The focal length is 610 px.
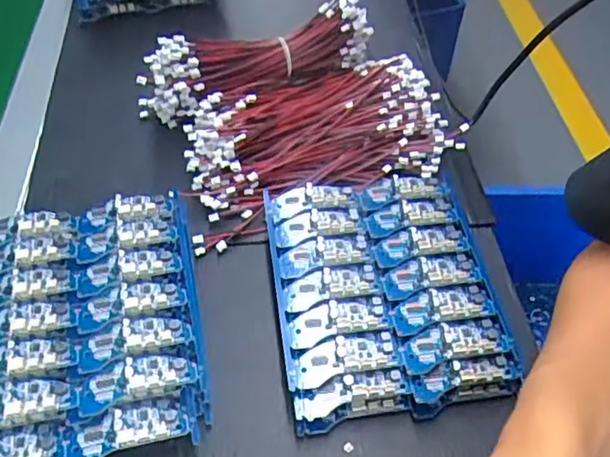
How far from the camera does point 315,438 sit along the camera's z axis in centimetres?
35.7

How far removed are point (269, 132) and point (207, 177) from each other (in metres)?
0.060

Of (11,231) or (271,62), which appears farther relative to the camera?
(271,62)

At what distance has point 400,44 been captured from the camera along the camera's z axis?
786 millimetres

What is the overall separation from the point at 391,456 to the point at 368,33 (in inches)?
13.97

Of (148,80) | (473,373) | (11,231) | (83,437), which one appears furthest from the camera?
(148,80)

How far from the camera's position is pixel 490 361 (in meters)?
0.364

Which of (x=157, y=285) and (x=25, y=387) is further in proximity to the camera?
(x=157, y=285)

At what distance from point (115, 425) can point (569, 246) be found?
1.009m

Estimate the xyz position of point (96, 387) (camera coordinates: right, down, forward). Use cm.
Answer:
(-11.5, 8.8, 33.7)

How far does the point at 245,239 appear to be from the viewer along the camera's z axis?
0.452 meters

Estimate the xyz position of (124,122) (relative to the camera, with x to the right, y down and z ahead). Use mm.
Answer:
(-159, -93, 536)

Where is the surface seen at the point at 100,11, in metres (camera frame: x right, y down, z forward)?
(-0.206, -0.220, 0.618)

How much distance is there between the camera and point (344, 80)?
523 millimetres

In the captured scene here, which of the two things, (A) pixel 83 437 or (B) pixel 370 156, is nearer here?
(A) pixel 83 437

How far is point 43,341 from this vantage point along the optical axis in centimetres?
35.4

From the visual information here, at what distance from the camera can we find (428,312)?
38.0 cm

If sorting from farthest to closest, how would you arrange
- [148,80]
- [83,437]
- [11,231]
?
[148,80] > [11,231] > [83,437]

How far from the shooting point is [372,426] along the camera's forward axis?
0.362 m

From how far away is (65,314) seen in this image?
36.5cm

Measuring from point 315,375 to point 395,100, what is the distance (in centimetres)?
25.2

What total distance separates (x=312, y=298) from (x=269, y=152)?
14.3cm

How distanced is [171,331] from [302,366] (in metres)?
0.080
